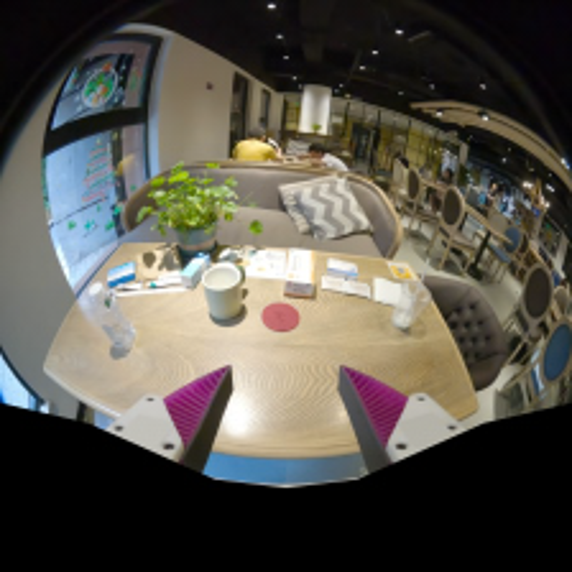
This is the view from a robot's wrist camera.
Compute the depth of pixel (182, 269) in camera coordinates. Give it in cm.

62.0 cm

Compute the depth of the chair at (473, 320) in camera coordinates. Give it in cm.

71.1 cm

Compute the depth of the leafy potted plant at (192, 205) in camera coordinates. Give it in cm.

54.8 cm

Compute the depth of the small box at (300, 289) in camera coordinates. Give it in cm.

56.3 cm

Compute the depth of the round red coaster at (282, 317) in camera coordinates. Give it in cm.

52.1 cm

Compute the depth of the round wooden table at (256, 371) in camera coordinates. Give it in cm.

40.7 cm

